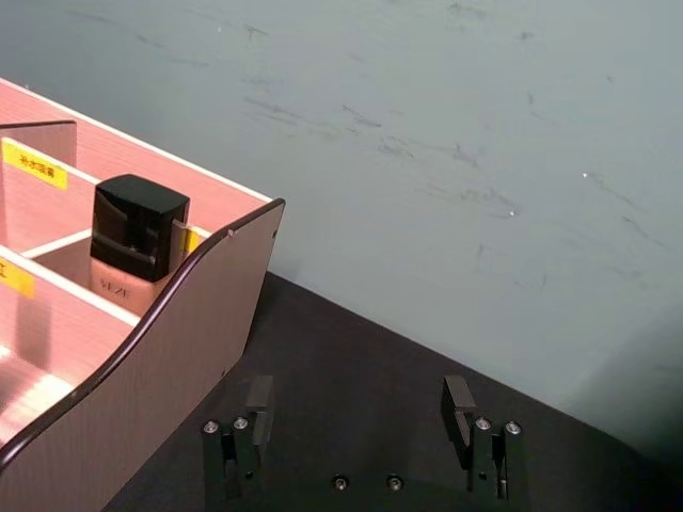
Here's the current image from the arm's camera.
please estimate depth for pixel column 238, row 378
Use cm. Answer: approximately 31.1 cm
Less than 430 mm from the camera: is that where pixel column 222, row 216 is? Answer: yes
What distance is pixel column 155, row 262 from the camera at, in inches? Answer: approximately 8.1 in
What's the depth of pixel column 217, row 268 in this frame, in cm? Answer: approximately 21.6 cm
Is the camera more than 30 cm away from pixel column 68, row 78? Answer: yes
